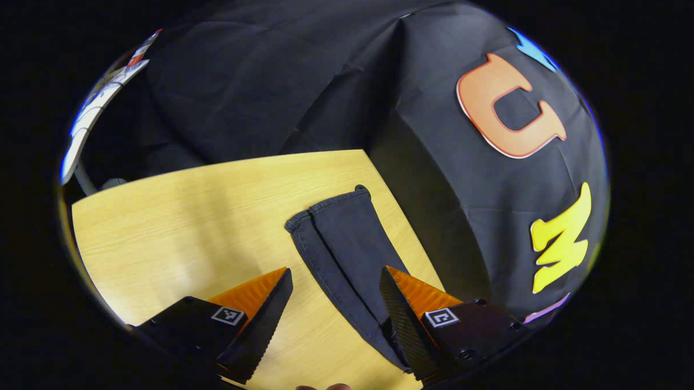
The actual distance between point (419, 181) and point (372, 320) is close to 41.2 centimetres.
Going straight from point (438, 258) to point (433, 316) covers 54.6 centimetres.
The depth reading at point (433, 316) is 6.3 centimetres.
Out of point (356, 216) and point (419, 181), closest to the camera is point (356, 216).
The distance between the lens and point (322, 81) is 42.9 centimetres.
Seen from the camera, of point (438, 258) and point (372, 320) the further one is point (438, 258).
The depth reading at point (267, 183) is 30.0 centimetres.
